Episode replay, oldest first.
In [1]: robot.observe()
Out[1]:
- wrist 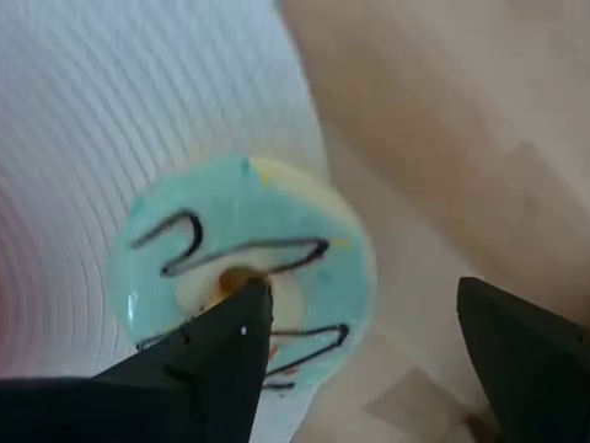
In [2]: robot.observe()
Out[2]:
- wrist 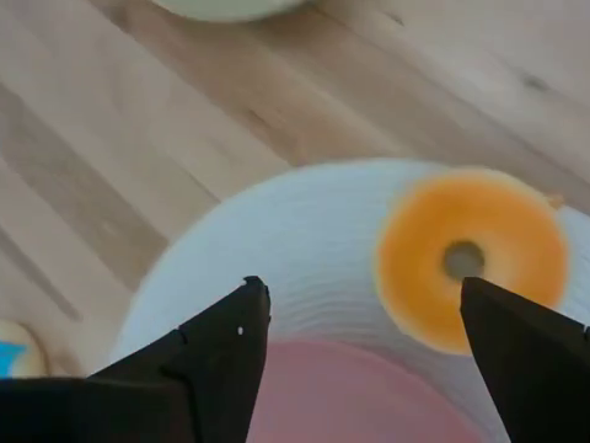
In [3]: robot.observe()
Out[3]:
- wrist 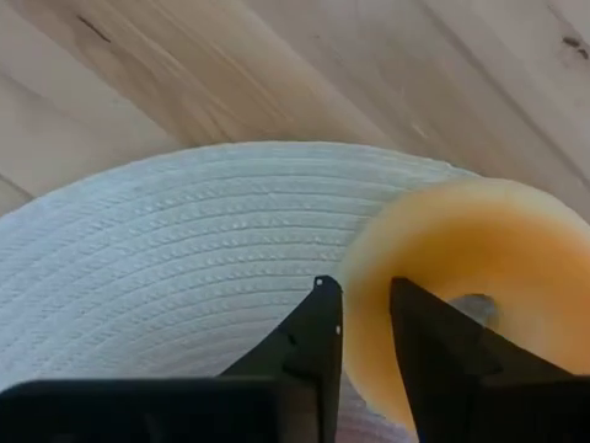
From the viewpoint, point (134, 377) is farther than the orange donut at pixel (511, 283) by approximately 4.1 cm.
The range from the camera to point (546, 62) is 11.7 cm.
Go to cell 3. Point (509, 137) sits 12.3 cm from the camera.
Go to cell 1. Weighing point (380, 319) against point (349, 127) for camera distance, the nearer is point (349, 127).
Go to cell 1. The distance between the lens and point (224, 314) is 8.4 cm.
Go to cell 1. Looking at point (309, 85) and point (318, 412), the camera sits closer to point (309, 85).
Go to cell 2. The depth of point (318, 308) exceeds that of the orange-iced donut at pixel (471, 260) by 5.2 cm.
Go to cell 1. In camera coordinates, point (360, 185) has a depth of 13.4 cm.
